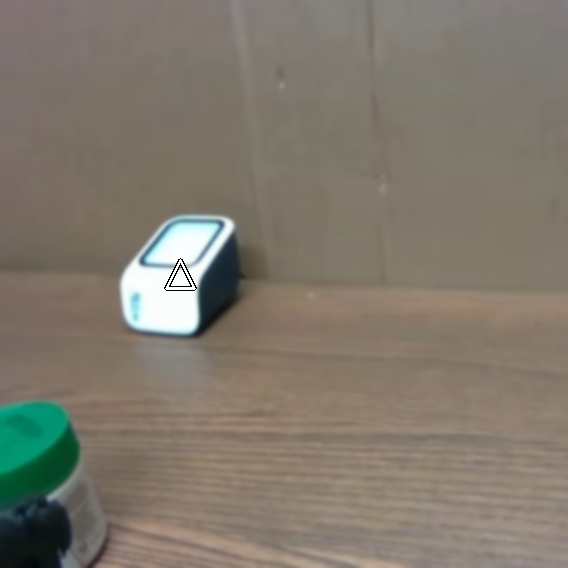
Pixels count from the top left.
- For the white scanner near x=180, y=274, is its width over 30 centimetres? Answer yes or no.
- no
